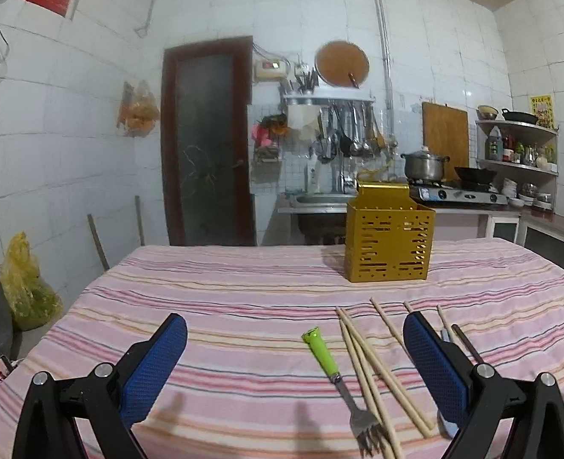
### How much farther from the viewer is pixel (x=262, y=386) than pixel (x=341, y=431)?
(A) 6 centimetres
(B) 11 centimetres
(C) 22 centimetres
(A) 6 centimetres

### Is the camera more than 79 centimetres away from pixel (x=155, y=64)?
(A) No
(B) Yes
(B) Yes

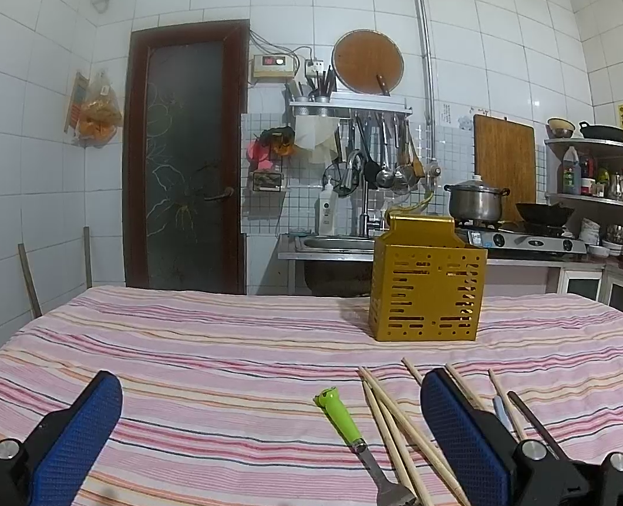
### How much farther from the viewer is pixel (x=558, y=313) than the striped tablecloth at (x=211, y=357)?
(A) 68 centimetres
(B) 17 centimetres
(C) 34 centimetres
(B) 17 centimetres

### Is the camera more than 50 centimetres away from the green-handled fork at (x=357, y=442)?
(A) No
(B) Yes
(A) No

